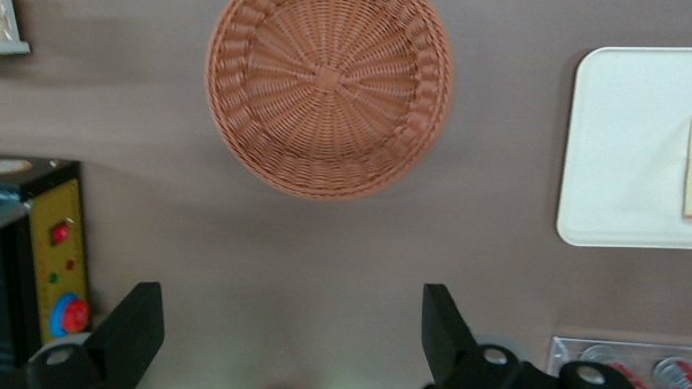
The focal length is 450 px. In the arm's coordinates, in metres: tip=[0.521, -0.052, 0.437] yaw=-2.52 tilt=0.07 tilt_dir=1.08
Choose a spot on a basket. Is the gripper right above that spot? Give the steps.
Basket: at (328, 73)
Spot straight below the gripper: (339, 123)
Offset right in the image ≈ -0.013 m
Offset up in the image ≈ 0.065 m
Image right, in the arm's axes = (cos(yaw), sin(yaw)) = (cos(-2.52), sin(-2.52)) = (-0.813, -0.582)
Image up, in the arm's axes = (-sin(yaw), cos(yaw)) = (0.582, -0.813)
Move = offset right × image right + offset up × image up = -0.013 × (-0.813, -0.582) + 0.065 × (0.582, -0.813) = (0.048, -0.045) m
New position = tip + move = (0.521, -0.052) + (0.048, -0.045) = (0.569, -0.097) m
Distance to move = √(0.048² + (-0.045)²) = 0.066 m
Lined up (within 0.02 m)? 0.066 ≥ 0.02, so no
